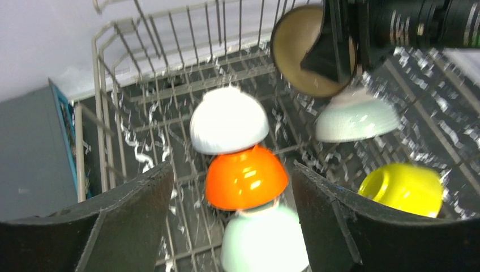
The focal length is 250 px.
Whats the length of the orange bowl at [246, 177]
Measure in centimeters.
10.8
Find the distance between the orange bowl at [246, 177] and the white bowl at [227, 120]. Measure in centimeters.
7.7
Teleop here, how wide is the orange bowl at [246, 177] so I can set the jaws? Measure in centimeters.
7.1
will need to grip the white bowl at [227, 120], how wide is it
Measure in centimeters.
10.7
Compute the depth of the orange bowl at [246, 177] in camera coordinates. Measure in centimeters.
30.0
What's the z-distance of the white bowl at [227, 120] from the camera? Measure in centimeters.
32.1
